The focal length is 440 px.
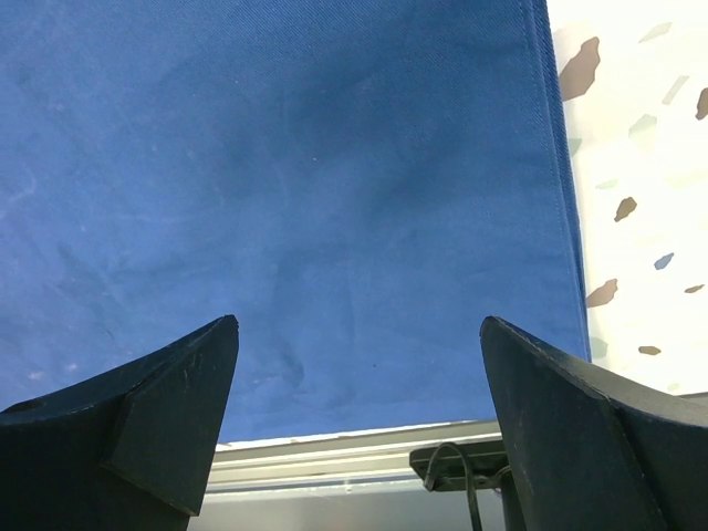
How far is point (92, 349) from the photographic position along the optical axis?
0.293 metres

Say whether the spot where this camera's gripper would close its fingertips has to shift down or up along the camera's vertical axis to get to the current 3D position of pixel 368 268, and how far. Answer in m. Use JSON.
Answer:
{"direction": "up", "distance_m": 0.020}

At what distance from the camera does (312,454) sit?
0.400 m

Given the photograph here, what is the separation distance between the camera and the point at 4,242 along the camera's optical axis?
0.718ft

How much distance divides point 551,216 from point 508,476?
9.15 inches

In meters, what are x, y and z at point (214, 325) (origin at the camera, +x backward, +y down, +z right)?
(-0.130, 0.016, -0.045)

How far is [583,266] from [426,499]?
32.4 centimetres

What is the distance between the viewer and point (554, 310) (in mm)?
224

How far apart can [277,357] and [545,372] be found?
21.2 cm

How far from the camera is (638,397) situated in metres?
0.077

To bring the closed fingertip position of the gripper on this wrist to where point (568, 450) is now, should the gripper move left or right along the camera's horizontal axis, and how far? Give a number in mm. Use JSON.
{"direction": "right", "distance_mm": 42}

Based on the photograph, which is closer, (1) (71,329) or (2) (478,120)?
(2) (478,120)

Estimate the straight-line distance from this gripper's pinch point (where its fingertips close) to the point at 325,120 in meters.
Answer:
0.077

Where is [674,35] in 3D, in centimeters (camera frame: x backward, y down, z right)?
(-14.2, -7.8, 10.3)

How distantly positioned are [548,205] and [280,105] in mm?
115

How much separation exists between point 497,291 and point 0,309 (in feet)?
0.960

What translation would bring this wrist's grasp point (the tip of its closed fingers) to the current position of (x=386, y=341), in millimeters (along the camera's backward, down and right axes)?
(-112, 23, 16)

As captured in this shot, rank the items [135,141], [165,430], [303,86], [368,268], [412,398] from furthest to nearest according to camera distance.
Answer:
[412,398]
[368,268]
[135,141]
[303,86]
[165,430]

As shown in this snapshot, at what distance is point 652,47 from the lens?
0.144 metres

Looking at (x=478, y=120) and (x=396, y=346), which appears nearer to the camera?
(x=478, y=120)

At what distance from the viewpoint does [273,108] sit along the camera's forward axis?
0.162 meters

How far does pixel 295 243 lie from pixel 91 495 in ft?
0.483

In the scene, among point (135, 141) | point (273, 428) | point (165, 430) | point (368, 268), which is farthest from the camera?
point (273, 428)

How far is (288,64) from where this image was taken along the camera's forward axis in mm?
151

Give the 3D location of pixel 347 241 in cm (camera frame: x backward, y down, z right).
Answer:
(-20.5, -1.4, -0.7)

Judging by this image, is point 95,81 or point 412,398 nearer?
point 95,81

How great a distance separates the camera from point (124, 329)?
0.272 m
